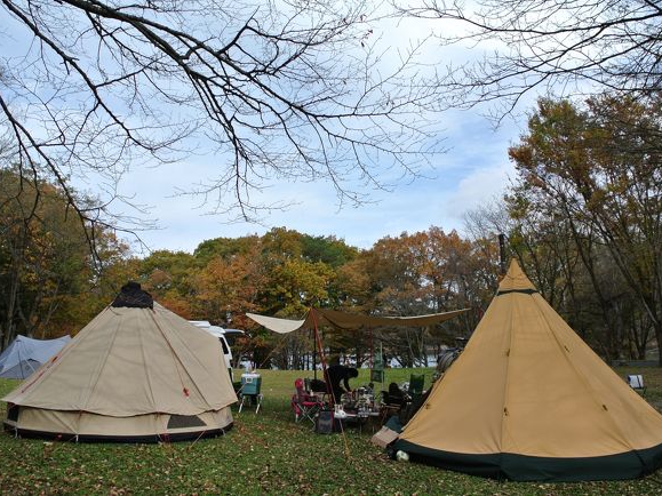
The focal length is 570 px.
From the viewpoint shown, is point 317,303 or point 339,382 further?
point 317,303

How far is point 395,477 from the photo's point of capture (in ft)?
22.9

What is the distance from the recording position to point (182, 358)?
986cm

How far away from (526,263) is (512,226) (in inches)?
158

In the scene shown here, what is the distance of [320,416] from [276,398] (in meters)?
5.27

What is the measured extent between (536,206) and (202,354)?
16298 millimetres

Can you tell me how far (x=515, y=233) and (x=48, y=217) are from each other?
60.8ft

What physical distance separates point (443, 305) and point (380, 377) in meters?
14.7

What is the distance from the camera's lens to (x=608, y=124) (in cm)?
885

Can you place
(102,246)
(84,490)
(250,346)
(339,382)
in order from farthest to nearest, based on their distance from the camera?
(250,346)
(339,382)
(102,246)
(84,490)

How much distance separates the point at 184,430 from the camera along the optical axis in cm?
901

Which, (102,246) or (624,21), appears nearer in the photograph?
(624,21)

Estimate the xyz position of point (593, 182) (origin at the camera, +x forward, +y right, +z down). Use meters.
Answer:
(20.34, 9.48, -2.37)

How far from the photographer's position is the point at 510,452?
7036 millimetres

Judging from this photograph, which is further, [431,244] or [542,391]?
[431,244]

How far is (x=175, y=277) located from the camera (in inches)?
1450

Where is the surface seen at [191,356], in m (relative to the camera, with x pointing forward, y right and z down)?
(10.17, -2.48, 1.92)

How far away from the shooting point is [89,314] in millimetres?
32833

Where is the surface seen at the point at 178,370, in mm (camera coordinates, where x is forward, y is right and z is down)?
(9605, -2552, 2065)

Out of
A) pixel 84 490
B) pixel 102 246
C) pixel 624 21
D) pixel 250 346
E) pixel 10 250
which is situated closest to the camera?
pixel 624 21

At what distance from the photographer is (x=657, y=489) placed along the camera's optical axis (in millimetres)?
6379

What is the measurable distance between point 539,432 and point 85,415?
6454 millimetres

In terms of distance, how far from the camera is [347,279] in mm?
33894
